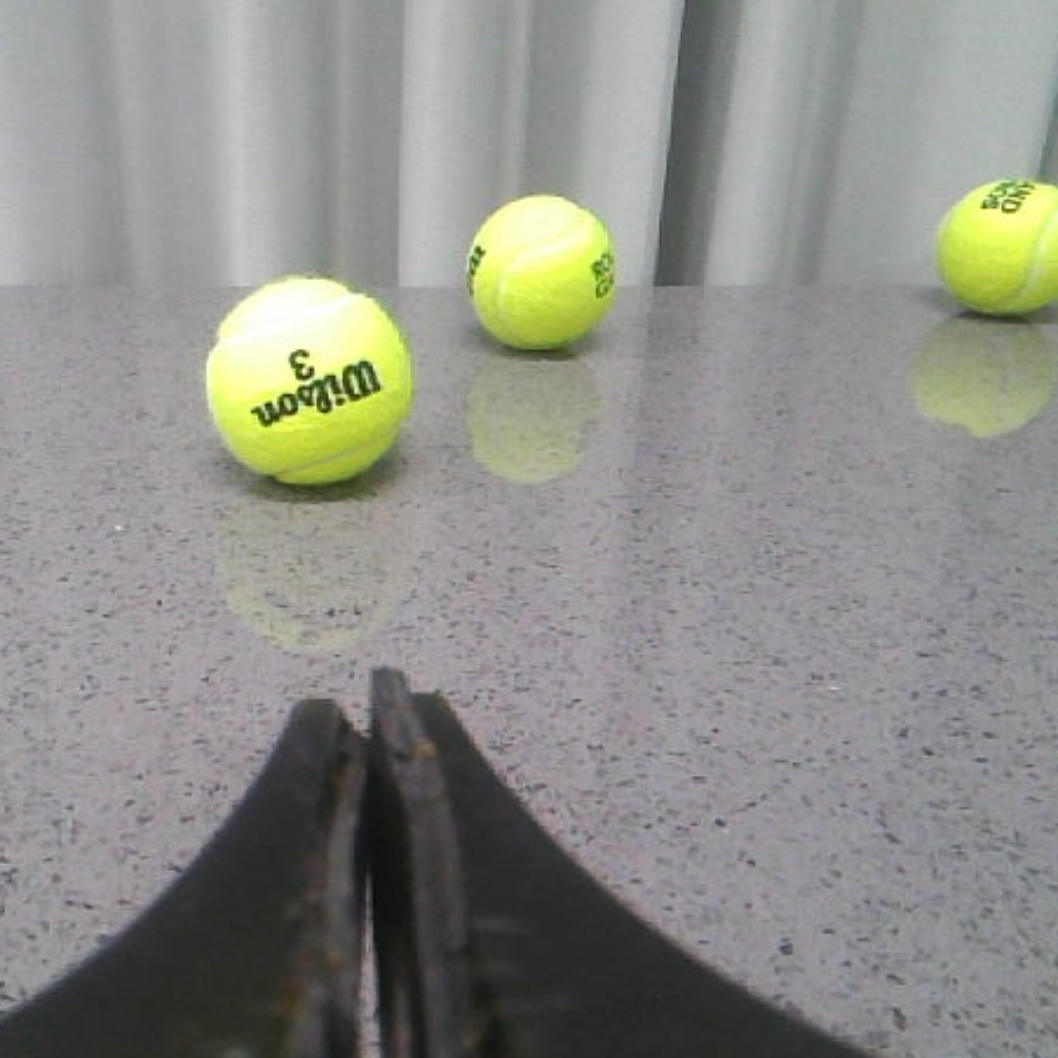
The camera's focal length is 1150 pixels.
> Jaw opening for the ball located at x=306, y=369?
(1) 13.7 centimetres
(2) 6.4 centimetres
2
> What's the distance from my viewpoint to the ball located at x=306, y=369?
(1) 15.9 centimetres
(2) 3.3 centimetres
(3) 7.3 centimetres
(4) 34.9 centimetres
4
